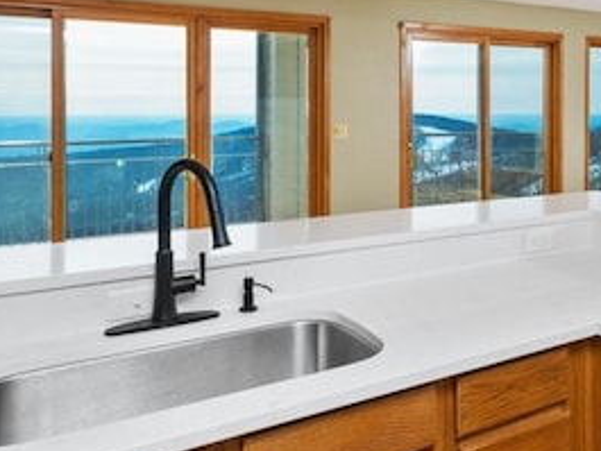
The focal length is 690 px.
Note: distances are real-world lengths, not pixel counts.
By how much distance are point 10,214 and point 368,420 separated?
13.0ft

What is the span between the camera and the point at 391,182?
5568mm

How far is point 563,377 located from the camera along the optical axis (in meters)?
1.60

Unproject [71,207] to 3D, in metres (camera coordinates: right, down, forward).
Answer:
(-1.41, -0.15, 4.92)

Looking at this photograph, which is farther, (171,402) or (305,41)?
(305,41)

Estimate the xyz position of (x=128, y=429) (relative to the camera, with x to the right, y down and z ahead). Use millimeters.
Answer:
(-265, 328, 1276)

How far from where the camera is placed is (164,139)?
501 centimetres

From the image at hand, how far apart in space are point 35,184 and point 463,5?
3482mm

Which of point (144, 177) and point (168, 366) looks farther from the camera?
point (144, 177)

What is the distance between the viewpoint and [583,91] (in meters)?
6.22

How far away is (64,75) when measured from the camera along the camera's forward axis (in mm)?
4742

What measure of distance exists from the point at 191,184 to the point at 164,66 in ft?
2.72

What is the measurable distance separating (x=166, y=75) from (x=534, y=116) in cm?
329

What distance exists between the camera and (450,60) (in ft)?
18.9

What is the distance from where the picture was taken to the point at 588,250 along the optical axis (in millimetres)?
2321

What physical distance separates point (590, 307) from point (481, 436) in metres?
0.48

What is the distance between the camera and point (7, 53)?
184 inches

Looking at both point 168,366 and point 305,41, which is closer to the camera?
point 168,366

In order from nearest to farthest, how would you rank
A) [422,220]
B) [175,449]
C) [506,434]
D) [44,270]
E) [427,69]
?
1. [175,449]
2. [506,434]
3. [44,270]
4. [422,220]
5. [427,69]

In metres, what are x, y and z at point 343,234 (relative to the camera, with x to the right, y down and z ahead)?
(0.14, 0.02, 2.09)

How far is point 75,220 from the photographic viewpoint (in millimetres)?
4940

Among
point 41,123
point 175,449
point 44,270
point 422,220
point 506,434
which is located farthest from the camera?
point 41,123

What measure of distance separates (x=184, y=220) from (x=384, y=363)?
3.79m
